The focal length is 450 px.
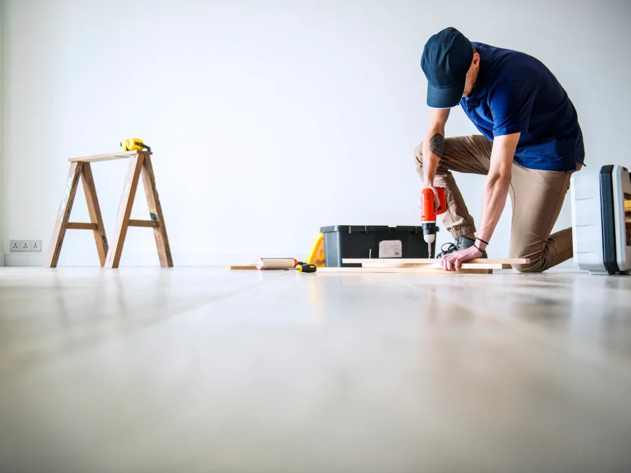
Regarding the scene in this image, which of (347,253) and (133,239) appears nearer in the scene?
(347,253)

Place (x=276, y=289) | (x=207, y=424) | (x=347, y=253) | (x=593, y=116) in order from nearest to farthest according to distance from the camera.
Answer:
(x=207, y=424) → (x=276, y=289) → (x=347, y=253) → (x=593, y=116)

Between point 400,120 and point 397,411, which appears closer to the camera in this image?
point 397,411

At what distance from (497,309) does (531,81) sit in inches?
64.3

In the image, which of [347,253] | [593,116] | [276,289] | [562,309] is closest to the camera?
[562,309]

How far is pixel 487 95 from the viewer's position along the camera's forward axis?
1982mm

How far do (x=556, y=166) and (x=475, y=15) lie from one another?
7.64 ft

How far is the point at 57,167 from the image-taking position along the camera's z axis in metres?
4.52

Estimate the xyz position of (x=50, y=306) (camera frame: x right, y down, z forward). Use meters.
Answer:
(-0.42, 0.11, 0.71)

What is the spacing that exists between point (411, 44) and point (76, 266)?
330cm

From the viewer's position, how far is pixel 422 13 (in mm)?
3986

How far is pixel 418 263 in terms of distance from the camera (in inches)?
83.7

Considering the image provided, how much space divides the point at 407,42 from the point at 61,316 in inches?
158

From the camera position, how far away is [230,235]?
413cm

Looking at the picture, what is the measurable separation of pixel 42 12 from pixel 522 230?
4920 mm

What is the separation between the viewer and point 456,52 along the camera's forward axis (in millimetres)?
1820

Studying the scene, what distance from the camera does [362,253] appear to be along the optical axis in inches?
108

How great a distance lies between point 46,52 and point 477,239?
4647 mm

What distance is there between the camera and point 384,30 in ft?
13.1

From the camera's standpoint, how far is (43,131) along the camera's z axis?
4507mm

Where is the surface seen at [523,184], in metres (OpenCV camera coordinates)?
(1.07, -0.27, 2.35)

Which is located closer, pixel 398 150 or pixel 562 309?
pixel 562 309

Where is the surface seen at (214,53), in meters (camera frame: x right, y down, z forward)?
(-0.95, -1.72, 4.23)
